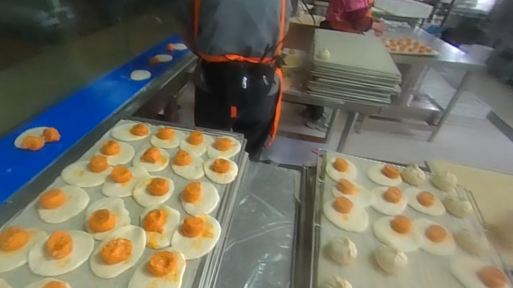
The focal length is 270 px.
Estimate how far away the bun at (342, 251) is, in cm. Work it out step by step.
Edge pixels: (327, 252), (357, 251)
Actual size ~ 5.9 cm
Apparent size = sqrt((357 - 327)**2 + (252 - 251)**2) = 30 px
Distance = focal length * actual size / apparent size = 270 * 5.9 / 30 = 53.1 cm
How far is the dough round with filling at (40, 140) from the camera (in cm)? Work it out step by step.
Edge pixels: (16, 147), (56, 128)
Actual size ~ 12.8 cm
Apparent size = sqrt((56 - 16)**2 + (147 - 128)**2) = 44 px
Distance = focal length * actual size / apparent size = 270 * 12.8 / 44 = 78.5 cm
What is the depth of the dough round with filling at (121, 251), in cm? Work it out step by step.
Edge pixels: (95, 275), (142, 228)
Actual size ~ 12.4 cm
Apparent size = sqrt((142 - 95)**2 + (275 - 228)**2) = 66 px
Distance = focal length * actual size / apparent size = 270 * 12.4 / 66 = 50.7 cm
